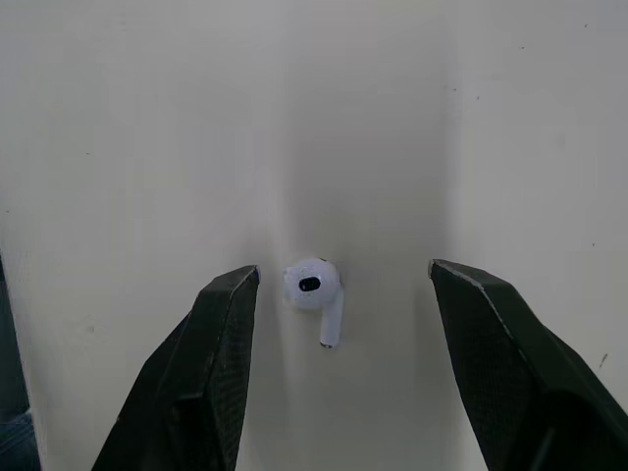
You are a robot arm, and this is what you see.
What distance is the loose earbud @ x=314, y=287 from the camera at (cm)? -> 12.4 cm.
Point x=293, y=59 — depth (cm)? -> 11.6 cm.
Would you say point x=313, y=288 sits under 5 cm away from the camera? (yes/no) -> No.
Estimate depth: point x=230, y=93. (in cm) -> 11.7 cm.
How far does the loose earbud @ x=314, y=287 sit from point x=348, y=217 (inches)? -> 1.0 in.
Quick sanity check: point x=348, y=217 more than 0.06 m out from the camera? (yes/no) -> Yes.
